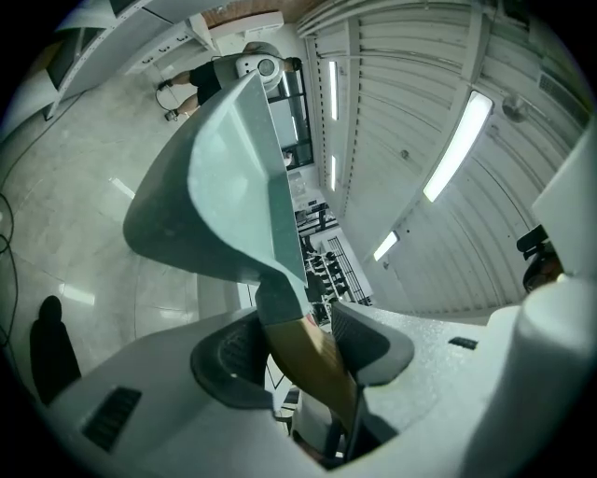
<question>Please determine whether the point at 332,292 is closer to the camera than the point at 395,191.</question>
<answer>no</answer>
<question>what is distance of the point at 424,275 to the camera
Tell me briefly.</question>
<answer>Looks like 2.02 metres.</answer>
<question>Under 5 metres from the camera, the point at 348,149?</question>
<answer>yes</answer>
